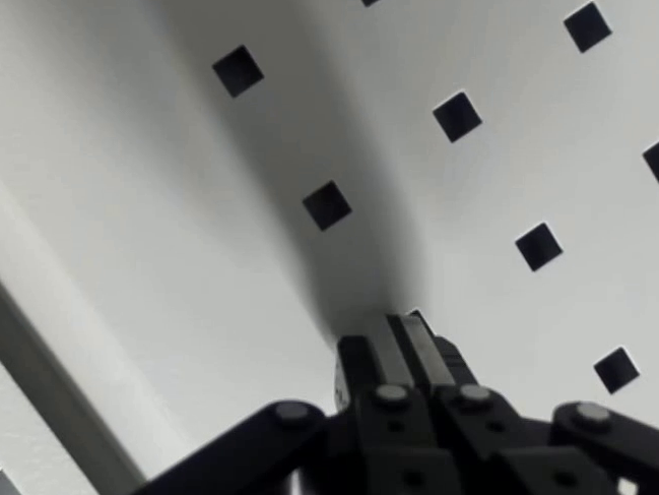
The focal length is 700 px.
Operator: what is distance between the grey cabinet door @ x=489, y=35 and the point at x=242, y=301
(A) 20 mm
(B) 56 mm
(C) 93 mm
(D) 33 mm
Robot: C
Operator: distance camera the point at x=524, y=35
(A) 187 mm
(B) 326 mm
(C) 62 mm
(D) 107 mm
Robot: A
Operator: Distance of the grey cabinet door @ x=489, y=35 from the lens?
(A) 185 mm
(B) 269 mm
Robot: A
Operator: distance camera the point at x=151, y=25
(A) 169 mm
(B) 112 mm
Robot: A
